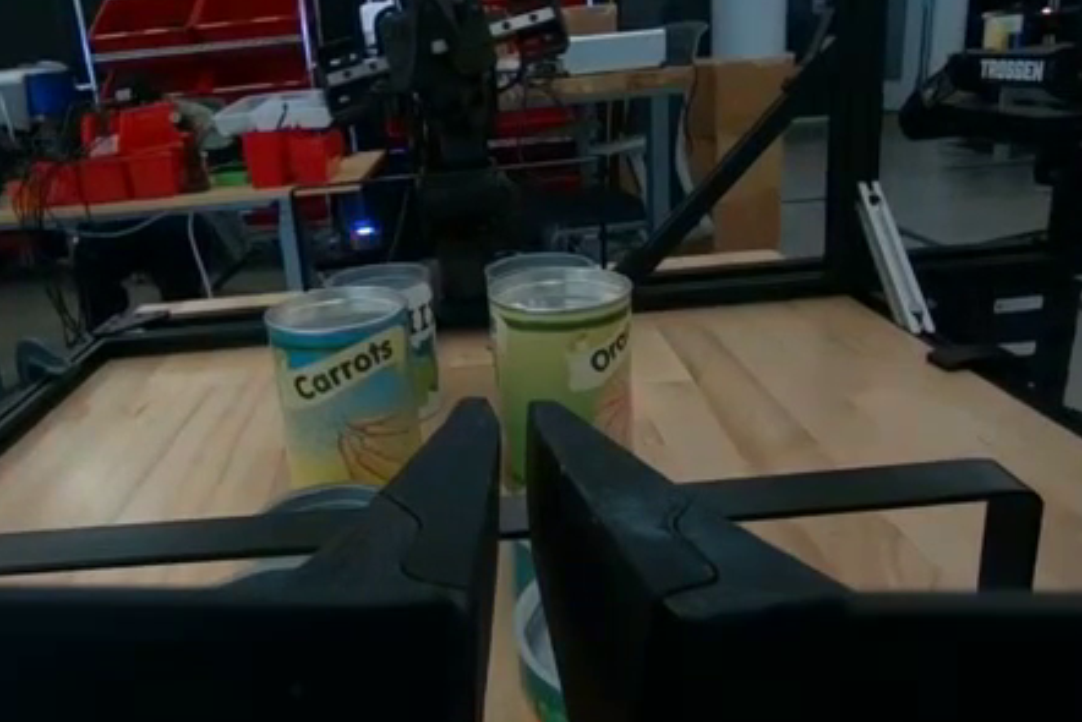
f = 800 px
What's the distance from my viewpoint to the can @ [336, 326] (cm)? Approximately 34.5 cm.
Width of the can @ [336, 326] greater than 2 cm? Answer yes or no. Yes.
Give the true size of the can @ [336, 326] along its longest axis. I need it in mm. Approximately 89 mm.
